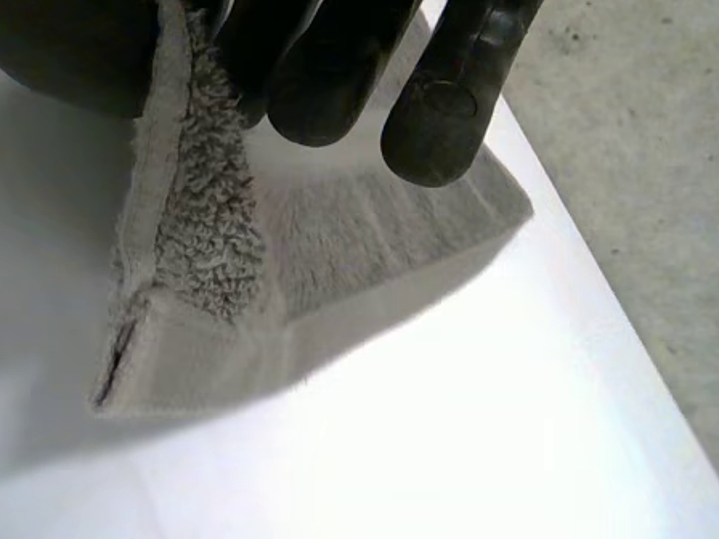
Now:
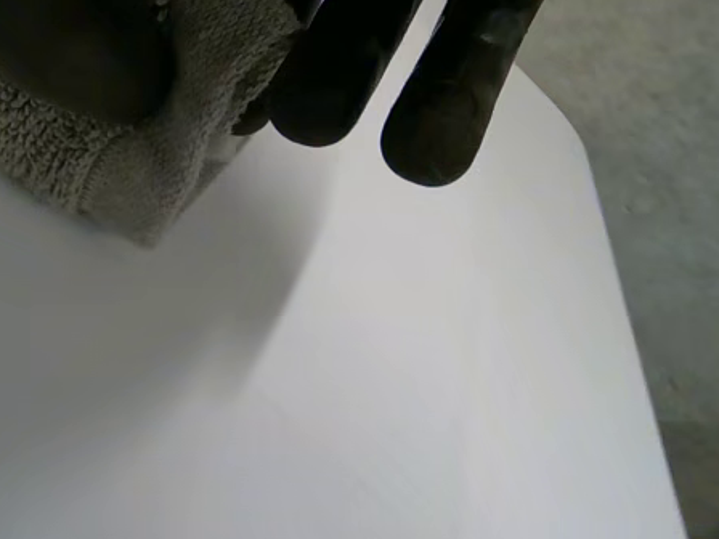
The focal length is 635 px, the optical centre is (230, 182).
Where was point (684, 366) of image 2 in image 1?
out of view
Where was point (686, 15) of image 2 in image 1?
out of view
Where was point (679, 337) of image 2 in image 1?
out of view
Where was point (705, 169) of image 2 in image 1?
out of view
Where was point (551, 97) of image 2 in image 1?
out of view
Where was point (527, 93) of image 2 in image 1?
[697, 476]
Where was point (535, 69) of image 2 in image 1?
[710, 441]
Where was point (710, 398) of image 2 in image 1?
out of view
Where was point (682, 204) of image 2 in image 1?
out of view
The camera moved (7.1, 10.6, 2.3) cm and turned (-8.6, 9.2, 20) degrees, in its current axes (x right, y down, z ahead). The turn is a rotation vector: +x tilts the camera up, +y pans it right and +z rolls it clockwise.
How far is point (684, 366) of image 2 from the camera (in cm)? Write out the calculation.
In image 1: out of view, so can't triangulate
Estimated depth ≈ 68.5 cm
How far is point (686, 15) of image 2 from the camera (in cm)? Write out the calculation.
In image 1: out of view, so can't triangulate
Estimated depth ≈ 54.0 cm
